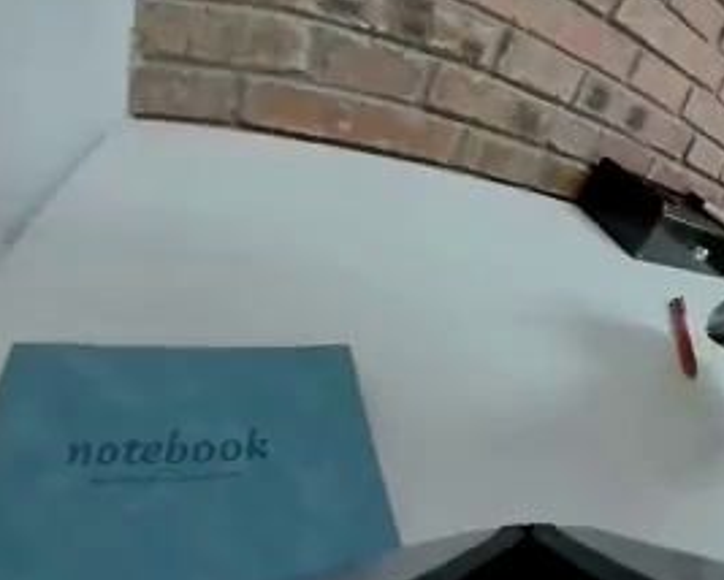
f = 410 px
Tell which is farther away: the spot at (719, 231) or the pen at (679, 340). the spot at (719, 231)
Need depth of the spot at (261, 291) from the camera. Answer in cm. about 23.9 centimetres
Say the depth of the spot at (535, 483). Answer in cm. about 16.3 centimetres
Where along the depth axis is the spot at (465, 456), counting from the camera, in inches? about 6.8 inches
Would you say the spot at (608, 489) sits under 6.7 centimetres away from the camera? no
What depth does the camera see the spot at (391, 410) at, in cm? about 18.8 centimetres
